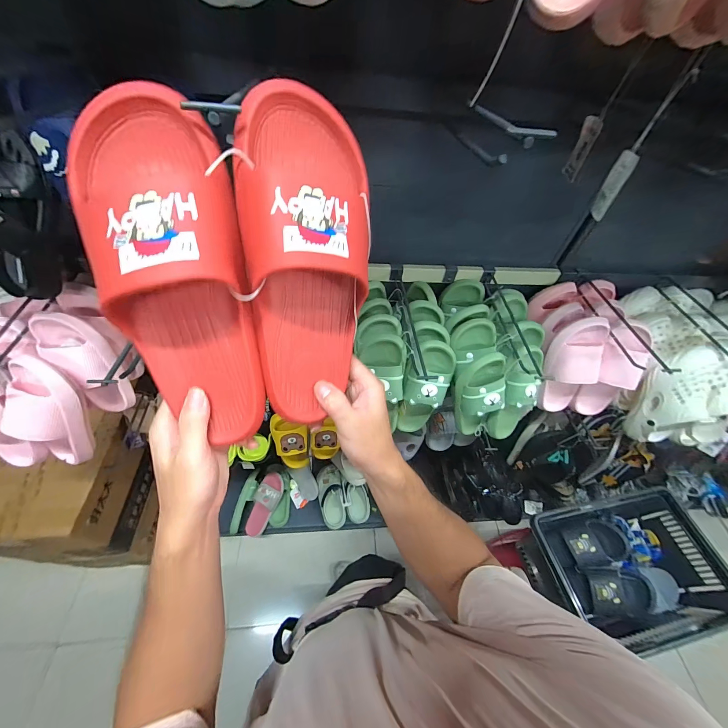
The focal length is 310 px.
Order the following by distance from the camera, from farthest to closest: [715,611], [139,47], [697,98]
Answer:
[715,611] → [697,98] → [139,47]

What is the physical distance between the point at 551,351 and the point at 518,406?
18.8 centimetres

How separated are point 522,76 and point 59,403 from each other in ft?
3.70

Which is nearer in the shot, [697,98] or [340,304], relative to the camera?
[340,304]

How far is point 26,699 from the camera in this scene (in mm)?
1181

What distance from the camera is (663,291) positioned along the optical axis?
2.907 feet

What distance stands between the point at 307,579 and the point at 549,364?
1.49 meters

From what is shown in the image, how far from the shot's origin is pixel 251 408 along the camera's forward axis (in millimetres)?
276

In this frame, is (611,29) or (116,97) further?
(611,29)

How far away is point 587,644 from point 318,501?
1.31 metres

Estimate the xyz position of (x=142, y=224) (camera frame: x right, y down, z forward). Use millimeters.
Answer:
(-145, -91, 203)

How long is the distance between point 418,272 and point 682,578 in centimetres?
128.5

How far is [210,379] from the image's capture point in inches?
10.70

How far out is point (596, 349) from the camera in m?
0.72

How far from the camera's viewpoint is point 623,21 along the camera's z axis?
0.40 metres

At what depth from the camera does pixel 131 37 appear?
495mm

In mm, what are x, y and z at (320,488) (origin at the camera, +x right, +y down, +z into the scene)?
(-202, 579, 1444)

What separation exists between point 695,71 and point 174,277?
0.59 meters

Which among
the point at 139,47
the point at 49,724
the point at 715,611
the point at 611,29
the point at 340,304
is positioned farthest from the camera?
the point at 49,724

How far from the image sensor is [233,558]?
1.49 metres

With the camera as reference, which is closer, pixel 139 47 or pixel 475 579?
pixel 475 579

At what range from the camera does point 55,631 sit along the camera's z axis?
1.25m

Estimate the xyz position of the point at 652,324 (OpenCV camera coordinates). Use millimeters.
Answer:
(727, -100, 782)
